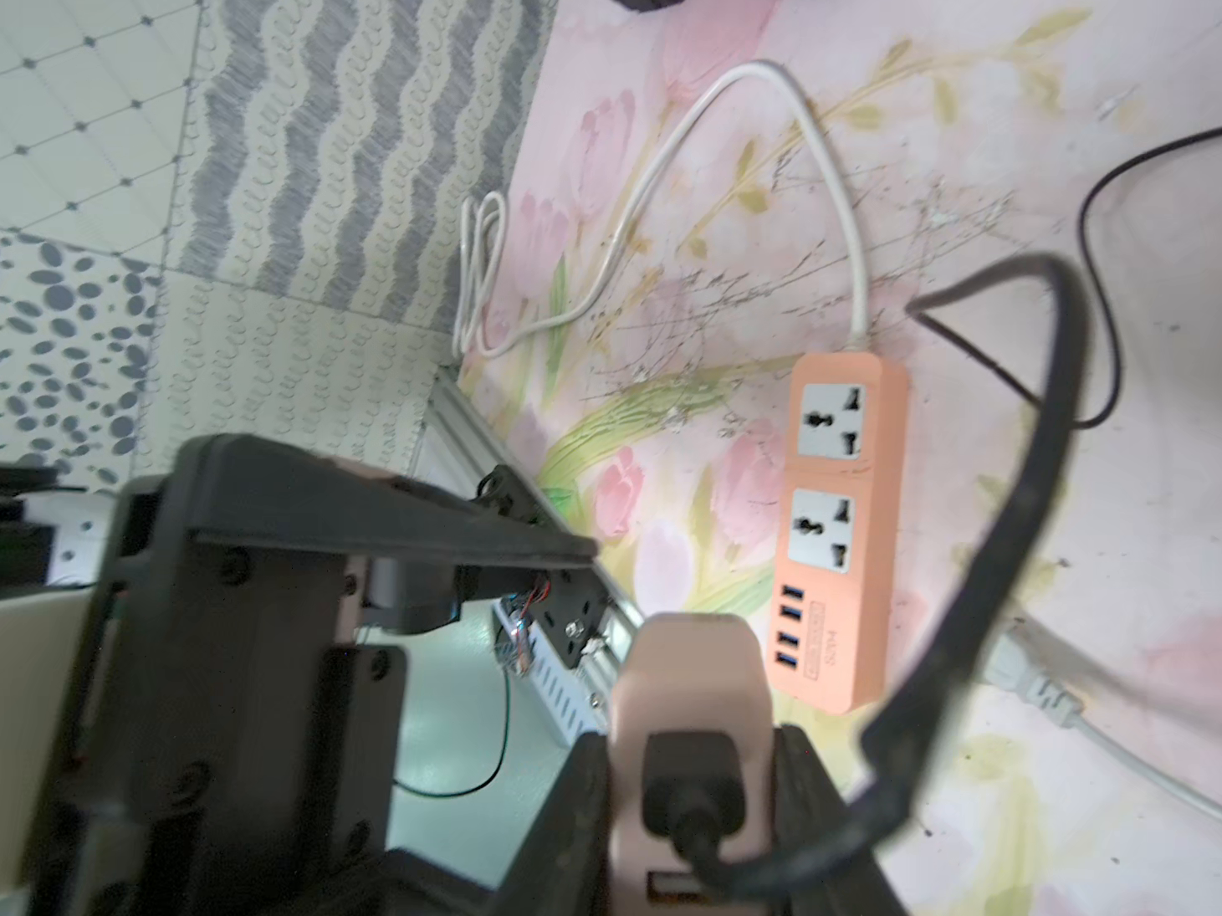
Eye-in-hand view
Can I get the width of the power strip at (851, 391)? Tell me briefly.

Just about 55mm.

